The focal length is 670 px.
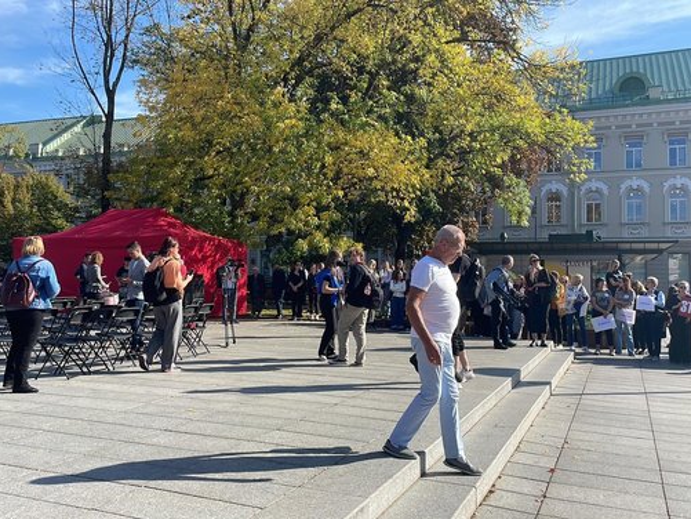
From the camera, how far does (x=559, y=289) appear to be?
600 inches

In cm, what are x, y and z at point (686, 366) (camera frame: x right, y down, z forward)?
(688, 216, 1370)

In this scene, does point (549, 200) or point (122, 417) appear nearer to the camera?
point (122, 417)

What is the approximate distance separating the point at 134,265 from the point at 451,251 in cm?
736

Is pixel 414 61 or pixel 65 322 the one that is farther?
pixel 414 61

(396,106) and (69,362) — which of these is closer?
(69,362)

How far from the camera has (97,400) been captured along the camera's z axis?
22.4 feet

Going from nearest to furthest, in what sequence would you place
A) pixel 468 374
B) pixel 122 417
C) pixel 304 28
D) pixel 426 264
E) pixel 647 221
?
1. pixel 426 264
2. pixel 122 417
3. pixel 468 374
4. pixel 304 28
5. pixel 647 221

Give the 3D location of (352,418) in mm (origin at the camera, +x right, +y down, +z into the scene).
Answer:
(63, 1498, 6289)

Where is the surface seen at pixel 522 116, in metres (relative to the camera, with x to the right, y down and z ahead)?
(6.23, -5.04, 23.78)

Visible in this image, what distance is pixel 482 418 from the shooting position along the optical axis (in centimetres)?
692

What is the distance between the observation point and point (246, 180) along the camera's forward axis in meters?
18.8

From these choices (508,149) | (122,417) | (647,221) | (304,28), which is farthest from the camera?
(647,221)

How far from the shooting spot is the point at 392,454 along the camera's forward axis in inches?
189

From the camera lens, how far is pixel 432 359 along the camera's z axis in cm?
458

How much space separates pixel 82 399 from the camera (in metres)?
6.90

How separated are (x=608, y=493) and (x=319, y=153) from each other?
14623 mm

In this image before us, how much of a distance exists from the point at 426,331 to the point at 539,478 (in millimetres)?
1914

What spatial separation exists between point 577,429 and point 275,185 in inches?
512

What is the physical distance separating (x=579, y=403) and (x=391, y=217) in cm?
2186

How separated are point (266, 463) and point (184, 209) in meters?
17.8

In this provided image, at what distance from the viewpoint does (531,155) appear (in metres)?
30.7

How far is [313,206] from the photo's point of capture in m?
19.4
